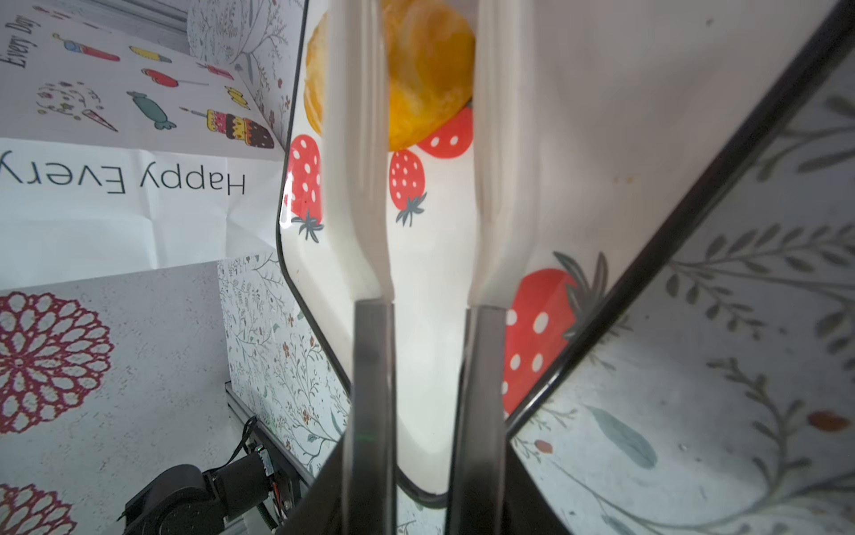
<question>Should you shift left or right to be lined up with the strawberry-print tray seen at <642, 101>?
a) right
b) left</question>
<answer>a) right</answer>
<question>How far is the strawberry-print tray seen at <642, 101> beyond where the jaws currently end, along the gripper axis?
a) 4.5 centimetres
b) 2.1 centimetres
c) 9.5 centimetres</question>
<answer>a) 4.5 centimetres</answer>
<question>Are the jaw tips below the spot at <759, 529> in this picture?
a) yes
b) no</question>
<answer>b) no</answer>
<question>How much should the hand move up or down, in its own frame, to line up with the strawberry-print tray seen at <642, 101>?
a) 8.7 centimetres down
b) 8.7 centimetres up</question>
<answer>b) 8.7 centimetres up</answer>
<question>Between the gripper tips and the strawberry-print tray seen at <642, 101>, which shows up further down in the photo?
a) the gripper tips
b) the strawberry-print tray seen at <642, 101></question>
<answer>a) the gripper tips</answer>
